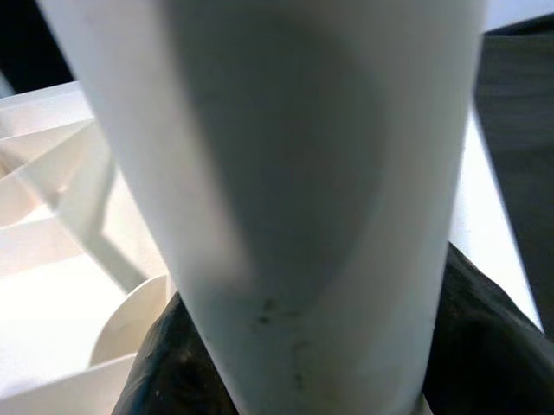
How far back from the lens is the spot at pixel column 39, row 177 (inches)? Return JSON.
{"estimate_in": 10.7}
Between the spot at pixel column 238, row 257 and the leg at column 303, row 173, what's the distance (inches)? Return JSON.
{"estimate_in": 0.7}
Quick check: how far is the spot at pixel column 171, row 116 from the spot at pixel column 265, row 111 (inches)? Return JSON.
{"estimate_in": 0.6}
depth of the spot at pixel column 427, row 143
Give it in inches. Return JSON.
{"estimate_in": 2.2}
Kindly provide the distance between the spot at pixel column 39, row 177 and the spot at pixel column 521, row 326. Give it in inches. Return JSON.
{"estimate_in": 12.4}
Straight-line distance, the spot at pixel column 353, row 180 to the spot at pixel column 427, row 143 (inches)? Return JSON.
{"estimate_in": 0.6}
